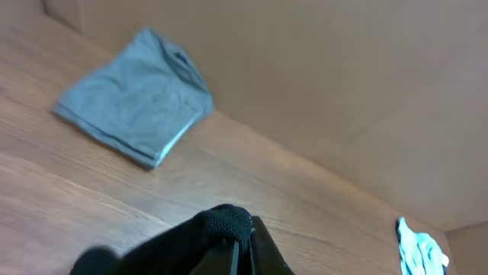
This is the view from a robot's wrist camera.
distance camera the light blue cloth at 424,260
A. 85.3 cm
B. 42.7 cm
A
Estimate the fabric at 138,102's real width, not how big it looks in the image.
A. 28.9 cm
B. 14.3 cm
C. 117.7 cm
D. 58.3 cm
A
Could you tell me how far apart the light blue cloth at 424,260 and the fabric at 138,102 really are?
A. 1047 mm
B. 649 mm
A
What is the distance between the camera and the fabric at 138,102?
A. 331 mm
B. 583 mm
B
